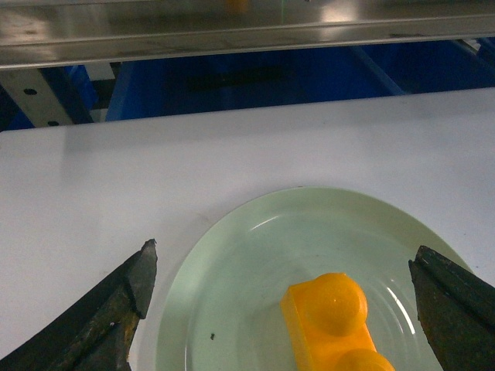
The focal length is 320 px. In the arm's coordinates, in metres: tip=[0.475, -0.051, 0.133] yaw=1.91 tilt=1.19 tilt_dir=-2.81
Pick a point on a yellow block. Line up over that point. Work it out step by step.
Yellow block: pixel (333, 320)
Spot straight below the gripper: (270, 334)
Error right in the picture ≈ 0.024 m
Error up in the picture ≈ -0.006 m (as if seen from straight overhead; perspective puts the point's pixel above the landing spot)
Picture right, in the arm's axes = (cos(yaw), sin(yaw)) = (cos(1.91), sin(1.91)) = (-0.333, 0.943)
Picture up, in the arm's axes = (-sin(yaw), cos(yaw)) = (-0.943, -0.333)
Move = error right · picture right + error up · picture up = 0.024 · (-0.333, 0.943) + (-0.006) · (-0.943, -0.333) = (-0.002, 0.025) m
Target = tip + move = (0.475, -0.051) + (-0.002, 0.025) = (0.473, -0.026) m
Length of the move = √((-0.002)² + 0.025²) = 0.025 m
Lined up before moving (within 0.02 m)? 0.025 ≥ 0.02, so no
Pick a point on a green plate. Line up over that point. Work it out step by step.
Green plate: pixel (232, 270)
Spot straight below the gripper: (270, 334)
Error right in the picture ≈ -0.022 m
Error up in the picture ≈ 0.036 m
Picture right, in the arm's axes = (cos(yaw), sin(yaw)) = (cos(1.91), sin(1.91)) = (-0.333, 0.943)
Picture up, in the arm's axes = (-sin(yaw), cos(yaw)) = (-0.943, -0.333)
Move = error right · picture right + error up · picture up = -0.022 · (-0.333, 0.943) + 0.036 · (-0.943, -0.333) = (-0.027, -0.033) m
Target = tip + move = (0.475, -0.051) + (-0.027, -0.033) = (0.448, -0.084) m
Length of the move = √((-0.027)² + (-0.033)²) = 0.043 m
Lined up before moving (within 0.02 m)? 0.043 ≥ 0.02, so no
